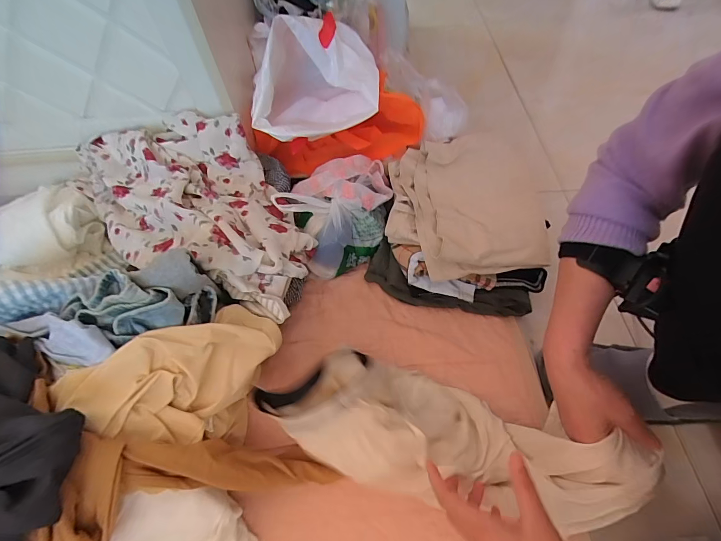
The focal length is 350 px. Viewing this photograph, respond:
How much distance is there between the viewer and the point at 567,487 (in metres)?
0.373

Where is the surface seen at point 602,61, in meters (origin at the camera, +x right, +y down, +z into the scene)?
(0.810, -0.698, 1.171)

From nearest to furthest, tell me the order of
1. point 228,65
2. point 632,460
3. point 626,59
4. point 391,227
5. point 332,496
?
point 632,460 → point 332,496 → point 391,227 → point 228,65 → point 626,59

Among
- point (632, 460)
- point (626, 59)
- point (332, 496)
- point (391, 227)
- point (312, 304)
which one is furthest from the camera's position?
point (626, 59)

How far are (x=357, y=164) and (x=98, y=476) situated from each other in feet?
1.833

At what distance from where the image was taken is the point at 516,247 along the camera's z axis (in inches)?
20.70

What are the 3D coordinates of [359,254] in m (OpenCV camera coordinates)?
(-0.002, -0.028, 0.618)

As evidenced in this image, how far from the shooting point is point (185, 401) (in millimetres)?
415

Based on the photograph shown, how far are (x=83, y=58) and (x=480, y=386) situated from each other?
2.682 feet

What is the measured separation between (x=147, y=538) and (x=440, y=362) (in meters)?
0.410

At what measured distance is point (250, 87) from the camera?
770 mm

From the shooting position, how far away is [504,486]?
1.385 feet

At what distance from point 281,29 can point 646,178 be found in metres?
0.543

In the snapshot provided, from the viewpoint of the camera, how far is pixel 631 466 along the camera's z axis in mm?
344

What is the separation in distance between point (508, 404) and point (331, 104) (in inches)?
23.35

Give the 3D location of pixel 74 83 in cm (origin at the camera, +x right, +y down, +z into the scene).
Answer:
(-49.4, -32.3, 61.5)

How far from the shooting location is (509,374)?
52.5 cm

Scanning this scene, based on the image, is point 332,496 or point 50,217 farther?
point 50,217

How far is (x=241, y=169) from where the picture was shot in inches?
24.96

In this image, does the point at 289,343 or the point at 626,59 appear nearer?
the point at 289,343

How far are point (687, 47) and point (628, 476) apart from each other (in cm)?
143.6

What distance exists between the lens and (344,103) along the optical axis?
659mm

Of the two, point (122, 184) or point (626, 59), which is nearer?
point (122, 184)
